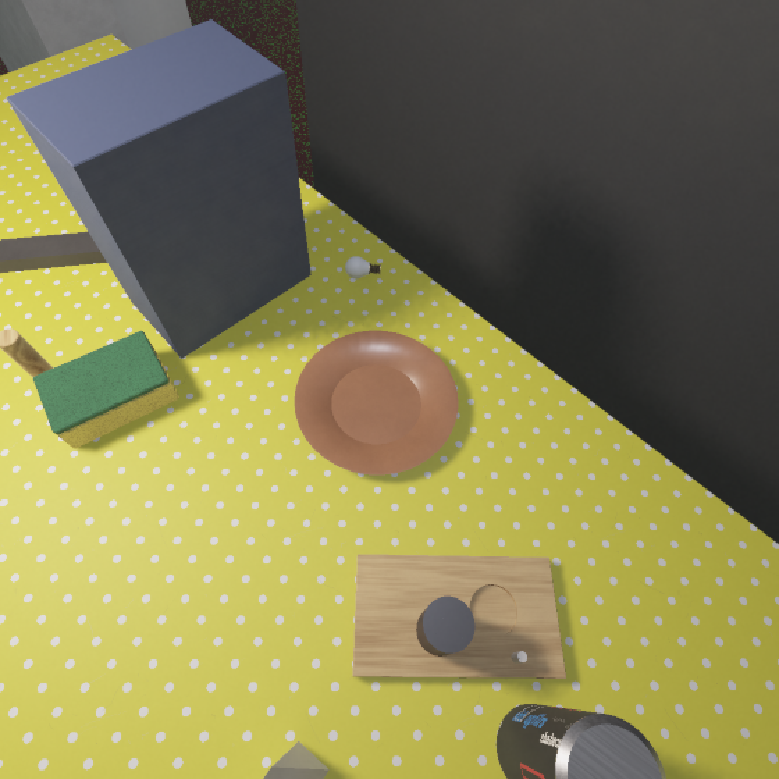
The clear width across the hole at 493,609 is 0.04 metres.
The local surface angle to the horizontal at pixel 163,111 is 0 deg.
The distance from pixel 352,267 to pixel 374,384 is 0.13 metres.
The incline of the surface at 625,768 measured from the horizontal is 0 deg.
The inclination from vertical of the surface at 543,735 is 0 deg.
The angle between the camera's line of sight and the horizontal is 60 deg.
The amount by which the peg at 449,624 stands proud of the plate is 0.05 metres.
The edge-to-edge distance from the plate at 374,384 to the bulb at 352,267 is 0.07 metres.
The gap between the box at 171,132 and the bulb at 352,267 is 0.04 metres.
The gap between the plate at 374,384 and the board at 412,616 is 0.06 metres.
